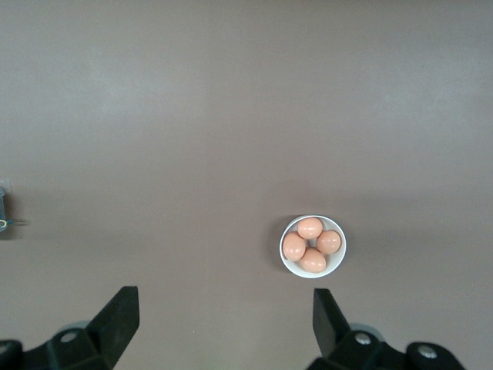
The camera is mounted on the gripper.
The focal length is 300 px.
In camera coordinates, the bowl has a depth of 54.5cm.
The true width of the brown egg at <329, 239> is 4.3cm.
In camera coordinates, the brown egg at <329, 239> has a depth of 53.0cm.
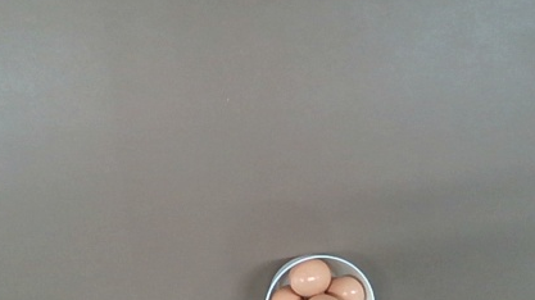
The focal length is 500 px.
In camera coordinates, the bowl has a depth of 54.8cm.
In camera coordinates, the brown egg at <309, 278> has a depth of 52.2cm.
